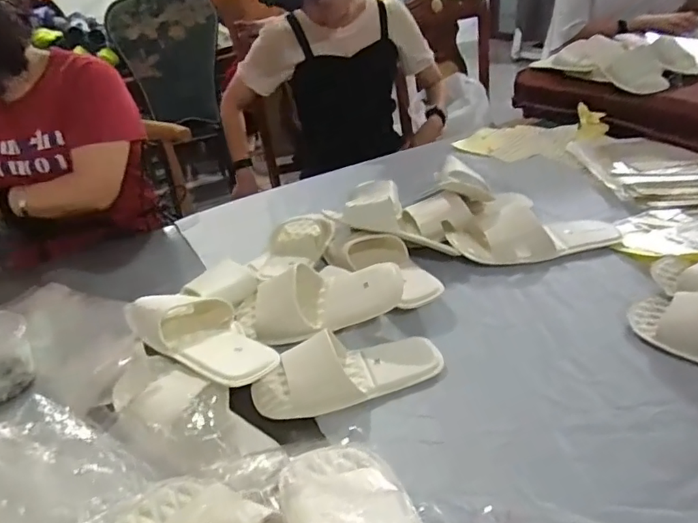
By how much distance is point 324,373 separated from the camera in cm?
59.3

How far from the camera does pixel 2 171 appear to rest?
3.309ft

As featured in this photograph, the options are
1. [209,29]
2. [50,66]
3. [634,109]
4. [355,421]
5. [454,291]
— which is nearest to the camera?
[355,421]

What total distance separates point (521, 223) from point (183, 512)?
60.2cm

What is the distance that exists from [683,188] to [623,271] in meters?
0.312

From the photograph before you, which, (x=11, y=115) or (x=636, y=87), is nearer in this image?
(x=11, y=115)

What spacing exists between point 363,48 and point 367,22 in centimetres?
6.0

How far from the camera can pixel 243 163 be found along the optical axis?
138.6 cm

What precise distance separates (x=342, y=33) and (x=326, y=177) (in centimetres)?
37.9

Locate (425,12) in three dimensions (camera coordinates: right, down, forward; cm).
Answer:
(23.1, -75.7, 157.9)

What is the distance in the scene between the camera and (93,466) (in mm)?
489

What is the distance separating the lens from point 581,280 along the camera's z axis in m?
0.732

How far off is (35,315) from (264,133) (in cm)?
98.6

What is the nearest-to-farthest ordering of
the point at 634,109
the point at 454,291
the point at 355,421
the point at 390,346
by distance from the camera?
1. the point at 355,421
2. the point at 390,346
3. the point at 454,291
4. the point at 634,109

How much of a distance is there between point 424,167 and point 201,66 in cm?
124.0

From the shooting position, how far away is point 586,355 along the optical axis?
612mm

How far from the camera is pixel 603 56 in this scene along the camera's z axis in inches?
45.43

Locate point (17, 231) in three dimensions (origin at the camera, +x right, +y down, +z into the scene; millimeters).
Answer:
(-639, -58, 1001)

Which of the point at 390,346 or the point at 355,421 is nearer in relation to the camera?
the point at 355,421

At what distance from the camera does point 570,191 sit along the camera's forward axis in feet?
3.224

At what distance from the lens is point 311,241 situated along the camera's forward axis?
865 mm

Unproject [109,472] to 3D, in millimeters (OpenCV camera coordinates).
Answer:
(-225, 198, 488)

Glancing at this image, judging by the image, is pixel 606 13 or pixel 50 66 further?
pixel 606 13
